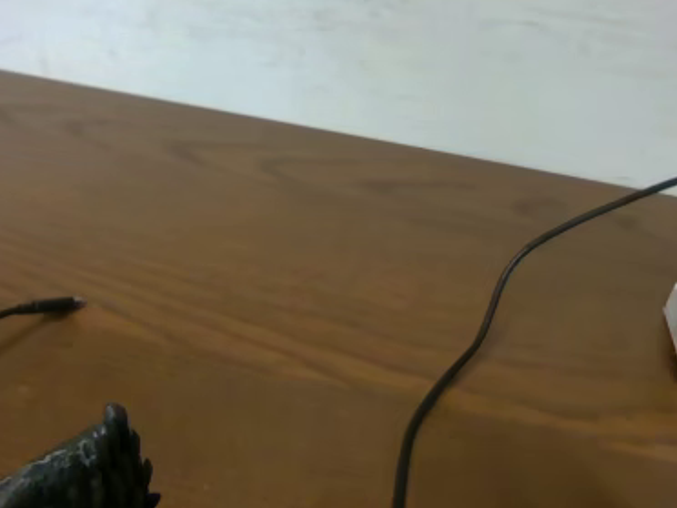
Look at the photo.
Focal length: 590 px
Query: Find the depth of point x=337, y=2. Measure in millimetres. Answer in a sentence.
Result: From where the picture was taken, point x=337, y=2 is about 562 millimetres away.
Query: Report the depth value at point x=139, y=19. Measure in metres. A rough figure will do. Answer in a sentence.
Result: The distance between the lens and point x=139, y=19 is 0.64 metres.
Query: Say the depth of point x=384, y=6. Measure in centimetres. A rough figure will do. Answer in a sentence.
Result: In this image, the depth of point x=384, y=6 is roughly 55 centimetres.
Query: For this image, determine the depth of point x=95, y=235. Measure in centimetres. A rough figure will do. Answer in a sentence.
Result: The camera is separated from point x=95, y=235 by 45 centimetres.
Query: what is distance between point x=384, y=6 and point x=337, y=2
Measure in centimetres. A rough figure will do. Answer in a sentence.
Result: A string stretched from point x=384, y=6 to point x=337, y=2 would measure 5 centimetres.
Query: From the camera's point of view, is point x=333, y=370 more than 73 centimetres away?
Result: no
